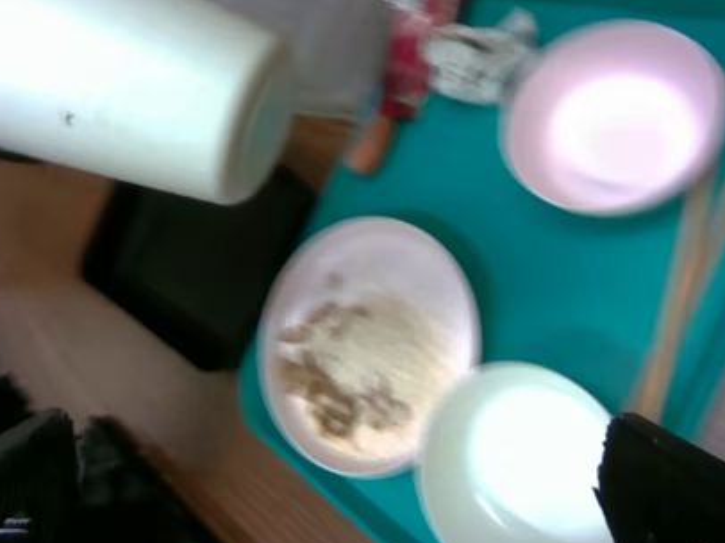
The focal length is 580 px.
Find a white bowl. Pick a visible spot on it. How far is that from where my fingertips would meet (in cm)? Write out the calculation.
Where the fingertips would meet: pixel (336, 442), depth ≈ 9.5 cm
White bowl: pixel (618, 109), depth ≈ 36.6 cm
Ahead = object depth - fingertip depth = 36.6 - 9.5 = 27.1 cm
Right of the fingertips ≈ 17.9 cm
Down from the fingertips ≈ -11.1 cm
Straight-line distance = sqrt(ahead^2 + right^2 + down^2) = sqrt(27.1^2 + 17.9^2 + (-11.1)^2) = 34.3 cm
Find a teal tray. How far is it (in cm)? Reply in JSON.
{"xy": [566, 270], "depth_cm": 37.1}
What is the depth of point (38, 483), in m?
0.083
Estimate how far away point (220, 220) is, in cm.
57.8
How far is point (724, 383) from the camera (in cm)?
30.6
